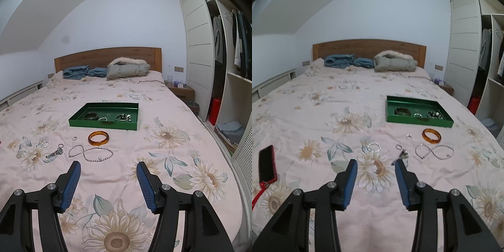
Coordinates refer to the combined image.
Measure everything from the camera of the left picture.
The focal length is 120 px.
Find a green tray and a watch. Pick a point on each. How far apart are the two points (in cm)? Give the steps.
Green tray: at (103, 124), depth ≈ 48.4 cm
Watch: at (55, 153), depth ≈ 38.5 cm
Offset across the image ≈ 19.6 cm
Depth offset = 48.4 − 38.5 = 9.9 cm
Straight-line distance = √(offset across the image² + depth offset²) = √(19.6² + 9.9²) = 22.0 cm
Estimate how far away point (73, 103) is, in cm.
78.8
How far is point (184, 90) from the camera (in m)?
1.370
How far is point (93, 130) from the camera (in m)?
0.485
